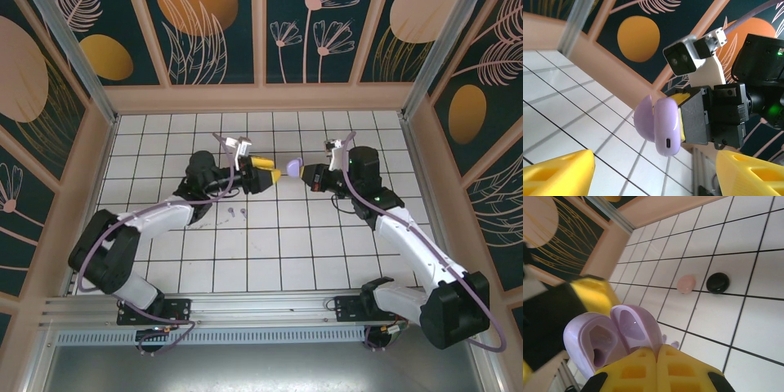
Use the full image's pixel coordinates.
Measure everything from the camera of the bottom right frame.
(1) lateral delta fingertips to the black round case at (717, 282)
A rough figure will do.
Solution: right 13 cm
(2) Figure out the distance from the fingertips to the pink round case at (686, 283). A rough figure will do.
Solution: 32 cm
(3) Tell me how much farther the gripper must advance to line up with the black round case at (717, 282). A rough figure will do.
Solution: 24 cm
